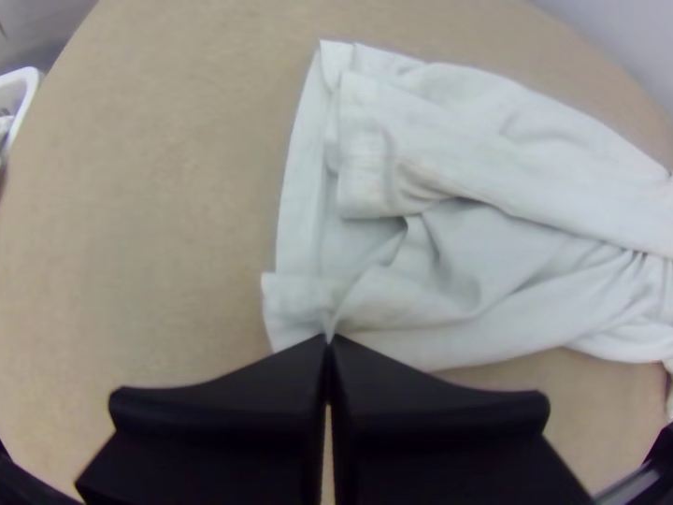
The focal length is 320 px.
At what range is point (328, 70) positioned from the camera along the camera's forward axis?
165mm

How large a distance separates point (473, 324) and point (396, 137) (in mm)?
98

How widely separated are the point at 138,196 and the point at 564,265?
26.0 cm

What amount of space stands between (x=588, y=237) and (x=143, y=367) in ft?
0.954

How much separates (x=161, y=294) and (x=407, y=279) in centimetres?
12.5

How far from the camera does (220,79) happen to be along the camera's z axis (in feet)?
0.589

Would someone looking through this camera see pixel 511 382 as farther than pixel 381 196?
Yes

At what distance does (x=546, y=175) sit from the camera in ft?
0.572

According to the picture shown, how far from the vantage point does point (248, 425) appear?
1.39 inches

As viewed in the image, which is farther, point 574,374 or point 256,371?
point 574,374

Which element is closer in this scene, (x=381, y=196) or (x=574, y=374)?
(x=381, y=196)

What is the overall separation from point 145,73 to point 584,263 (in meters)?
0.331

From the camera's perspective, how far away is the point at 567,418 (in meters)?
0.173

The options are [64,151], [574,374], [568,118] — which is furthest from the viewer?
[568,118]

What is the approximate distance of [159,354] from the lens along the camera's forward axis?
14.5 centimetres

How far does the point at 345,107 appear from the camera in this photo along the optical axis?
147 mm

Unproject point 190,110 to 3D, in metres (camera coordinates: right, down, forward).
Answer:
(-0.090, -0.089, 0.172)

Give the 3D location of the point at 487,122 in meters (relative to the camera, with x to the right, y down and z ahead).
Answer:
(0.094, -0.080, 0.173)

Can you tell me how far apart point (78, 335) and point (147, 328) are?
50mm

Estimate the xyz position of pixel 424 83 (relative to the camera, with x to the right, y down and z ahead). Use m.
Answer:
(0.055, -0.104, 0.174)

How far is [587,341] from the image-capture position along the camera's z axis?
0.551 feet

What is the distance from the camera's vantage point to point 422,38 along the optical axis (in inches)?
8.40

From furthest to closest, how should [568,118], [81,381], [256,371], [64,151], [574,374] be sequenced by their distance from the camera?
[568,118]
[574,374]
[64,151]
[81,381]
[256,371]
